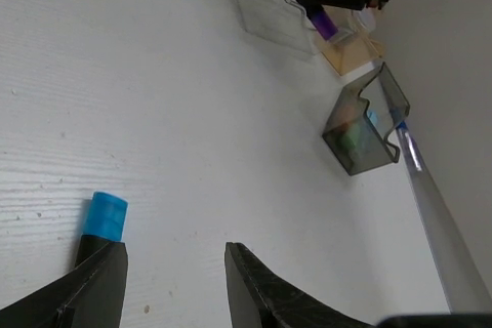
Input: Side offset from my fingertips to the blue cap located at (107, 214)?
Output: 50 mm left.
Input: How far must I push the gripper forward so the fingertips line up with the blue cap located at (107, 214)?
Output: 83 mm.
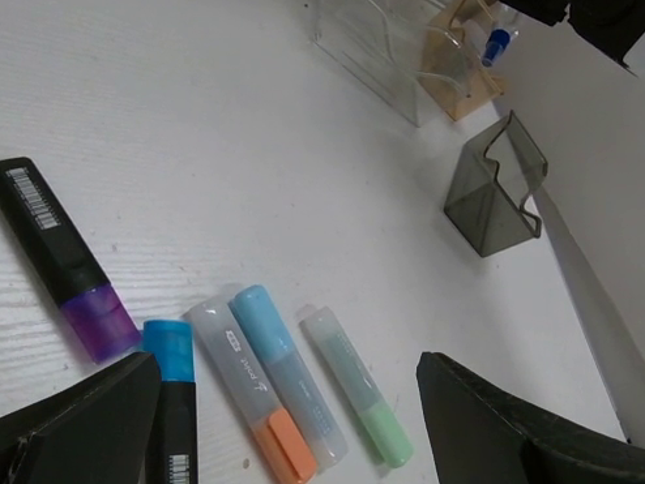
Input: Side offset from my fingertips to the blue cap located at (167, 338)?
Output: 63 mm left.
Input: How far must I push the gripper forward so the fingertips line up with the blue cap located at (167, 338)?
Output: 67 mm.
